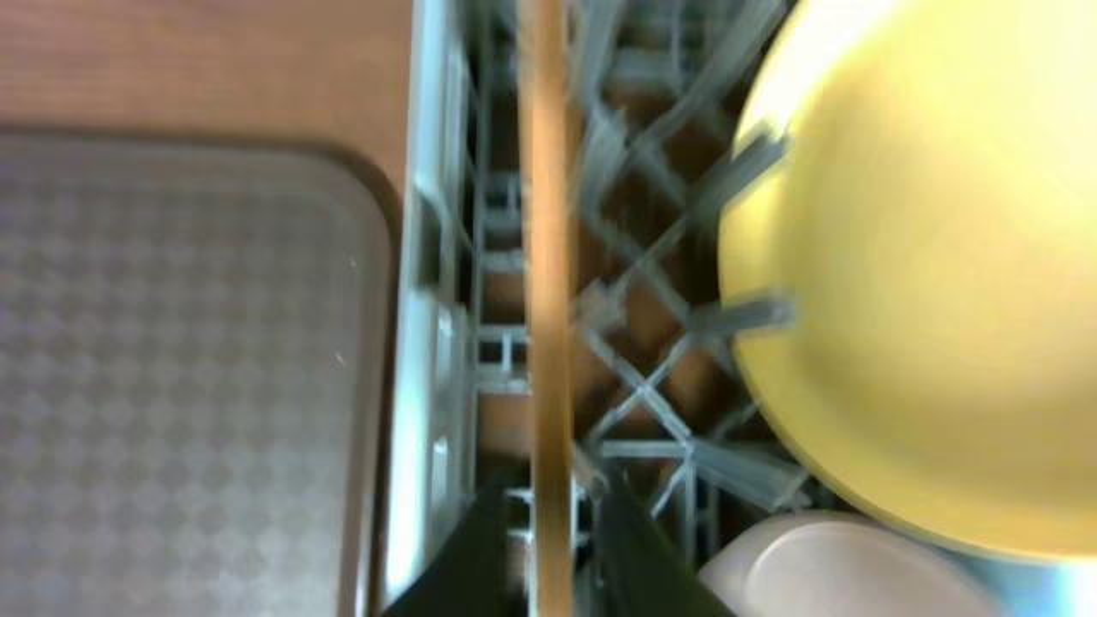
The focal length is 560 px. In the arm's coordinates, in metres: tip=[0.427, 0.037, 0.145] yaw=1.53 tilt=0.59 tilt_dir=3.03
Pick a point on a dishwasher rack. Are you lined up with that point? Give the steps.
Dishwasher rack: at (429, 343)
Spot straight below the gripper: (527, 440)
Offset right in the picture ≈ -0.029 m
Offset up in the picture ≈ 0.033 m
Picture right, in the arm's axes = (cos(yaw), sin(yaw)) = (cos(1.53), sin(1.53)) = (0.041, 0.999)
Picture up, in the arm's axes = (-sin(yaw), cos(yaw)) = (-0.999, 0.041)
Move = offset right × picture right + offset up × picture up = -0.029 × (0.041, 0.999) + 0.033 × (-0.999, 0.041) = (-0.034, -0.028) m
Goal = tip + move = (0.427, 0.037) + (-0.034, -0.028) = (0.393, 0.009) m
Length of the move = √((-0.034)² + (-0.028)²) = 0.044 m
Lined up (within 0.02 m)? 0.044 ≥ 0.02, so no
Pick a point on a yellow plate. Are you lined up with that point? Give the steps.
Yellow plate: at (928, 273)
Spot straight below the gripper: (527, 440)
Offset right in the picture ≈ 0.126 m
Offset up in the picture ≈ 0.059 m
Picture right, in the arm's axes = (cos(yaw), sin(yaw)) = (cos(1.53), sin(1.53)) = (0.041, 0.999)
Picture up, in the arm's axes = (-sin(yaw), cos(yaw)) = (-0.999, 0.041)
Move = offset right × picture right + offset up × picture up = 0.126 × (0.041, 0.999) + 0.059 × (-0.999, 0.041) = (-0.054, 0.128) m
Goal = tip + move = (0.427, 0.037) + (-0.054, 0.128) = (0.373, 0.165) m
Length of the move = √((-0.054)² + 0.128²) = 0.139 m
Lined up (within 0.02 m)? 0.139 ≥ 0.02, so no
